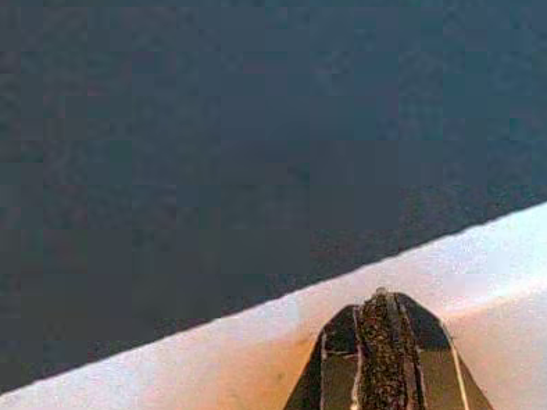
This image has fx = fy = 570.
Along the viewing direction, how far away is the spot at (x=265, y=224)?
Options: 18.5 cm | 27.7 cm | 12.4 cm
12.4 cm

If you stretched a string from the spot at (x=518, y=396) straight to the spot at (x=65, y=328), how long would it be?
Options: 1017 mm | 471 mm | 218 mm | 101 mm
101 mm

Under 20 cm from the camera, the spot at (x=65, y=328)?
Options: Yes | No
Yes

